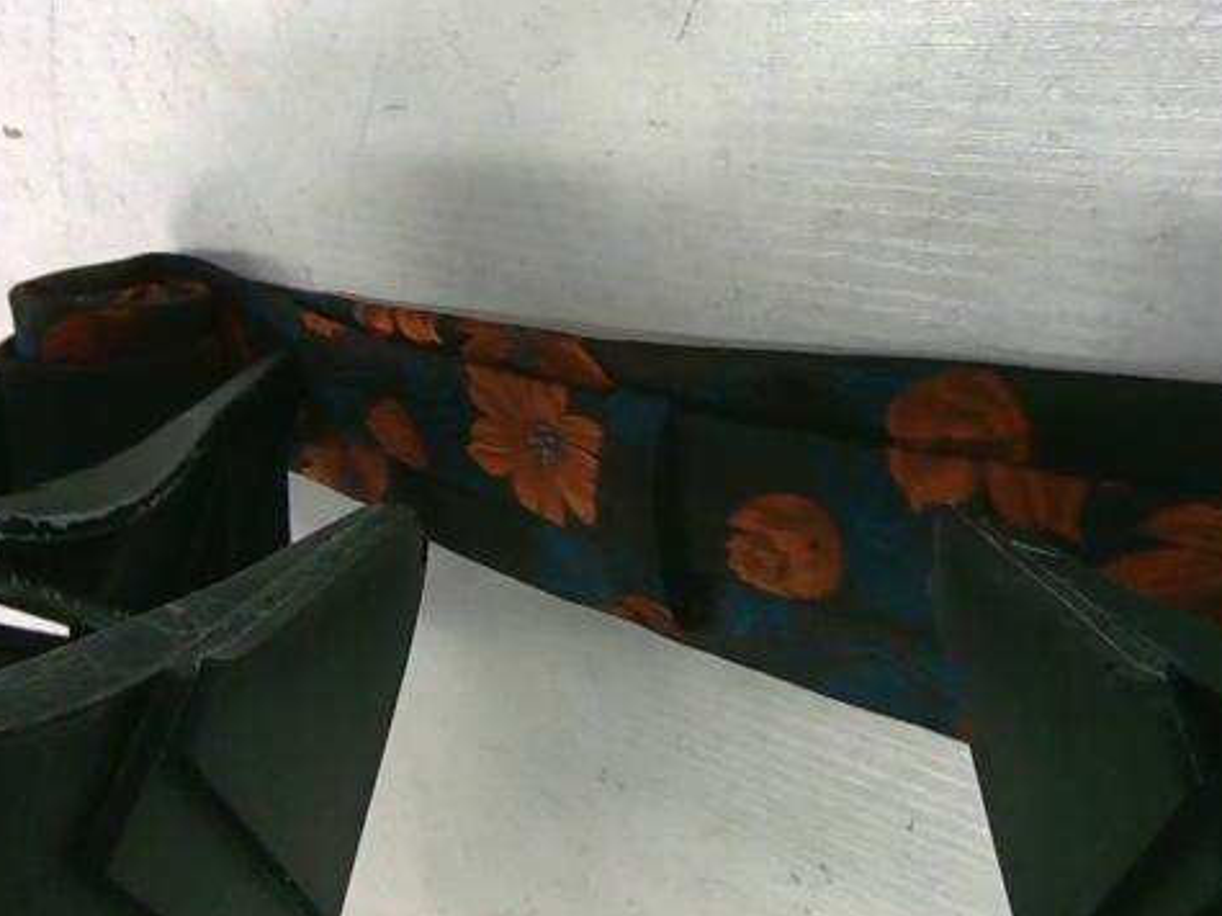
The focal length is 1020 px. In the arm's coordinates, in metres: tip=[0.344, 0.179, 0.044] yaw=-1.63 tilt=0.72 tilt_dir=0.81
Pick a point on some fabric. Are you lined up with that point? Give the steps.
Fabric: pixel (731, 503)
Spot straight below the gripper: (767, 404)
Error right in the image ≈ -0.005 m
Error up in the image ≈ -0.019 m
Image right, in the arm's axes = (cos(yaw), sin(yaw)) = (cos(-1.63), sin(-1.63)) = (-0.059, -0.998)
Image up, in the arm's axes = (-sin(yaw), cos(yaw)) = (0.998, -0.059)
Move = error right × image right + error up × image up = -0.005 × (-0.059, -0.998) + (-0.019) × (0.998, -0.059) = (-0.019, 0.006) m
New position = tip + move = (0.344, 0.179) + (-0.019, 0.006) = (0.325, 0.185) m
Length of the move = √((-0.019)² + 0.006²) = 0.01992 m
Lined up (within 0.02 m)? 0.01992 < 0.02, so yes
